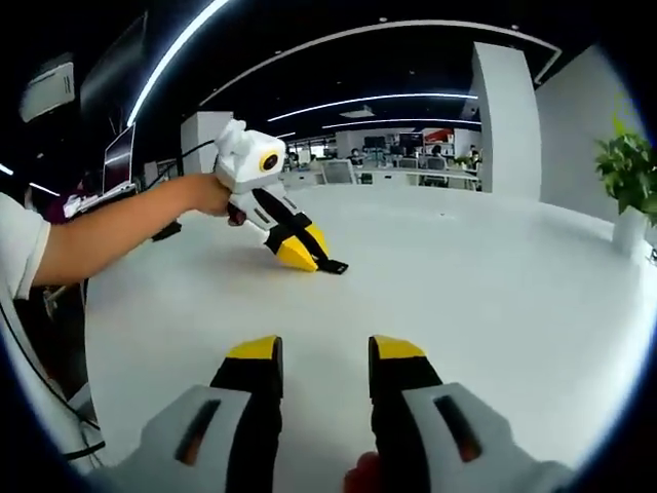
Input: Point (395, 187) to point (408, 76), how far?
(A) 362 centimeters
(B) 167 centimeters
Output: A
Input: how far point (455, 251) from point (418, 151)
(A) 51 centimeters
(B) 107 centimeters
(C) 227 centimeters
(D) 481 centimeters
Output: D
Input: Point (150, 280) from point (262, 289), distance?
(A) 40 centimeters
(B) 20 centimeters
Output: B
